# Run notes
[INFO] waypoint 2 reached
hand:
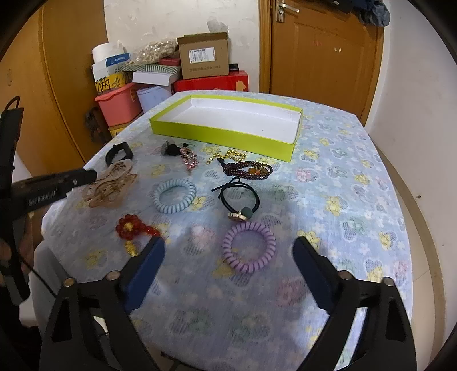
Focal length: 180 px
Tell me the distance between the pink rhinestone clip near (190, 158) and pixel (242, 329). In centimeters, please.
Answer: 22.8 centimeters
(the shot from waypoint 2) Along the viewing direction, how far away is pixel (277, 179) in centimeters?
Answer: 22.4 centimeters
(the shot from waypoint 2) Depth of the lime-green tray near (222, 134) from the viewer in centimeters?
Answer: 26.2 centimeters
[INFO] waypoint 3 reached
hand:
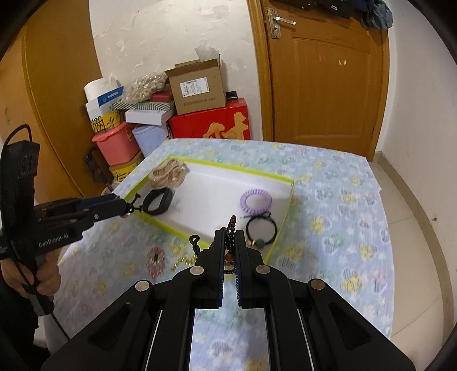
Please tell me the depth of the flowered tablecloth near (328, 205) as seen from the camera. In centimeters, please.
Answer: 25.6 centimeters
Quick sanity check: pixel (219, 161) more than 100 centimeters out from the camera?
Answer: no
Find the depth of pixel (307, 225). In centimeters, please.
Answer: 24.0 centimeters
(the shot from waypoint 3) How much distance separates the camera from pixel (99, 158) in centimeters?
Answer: 78.5 centimeters
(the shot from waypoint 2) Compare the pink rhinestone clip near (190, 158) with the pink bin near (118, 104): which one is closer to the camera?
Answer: the pink rhinestone clip
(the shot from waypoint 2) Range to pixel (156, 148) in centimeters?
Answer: 29.0 centimeters
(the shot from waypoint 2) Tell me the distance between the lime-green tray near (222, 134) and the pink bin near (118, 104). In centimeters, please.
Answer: 80.7 centimeters
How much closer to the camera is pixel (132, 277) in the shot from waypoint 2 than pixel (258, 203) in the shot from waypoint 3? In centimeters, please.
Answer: 21.4 centimeters
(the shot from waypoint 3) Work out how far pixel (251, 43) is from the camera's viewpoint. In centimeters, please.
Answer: 65.4 centimeters
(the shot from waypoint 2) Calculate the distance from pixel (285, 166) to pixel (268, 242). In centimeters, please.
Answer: 12.4 centimeters
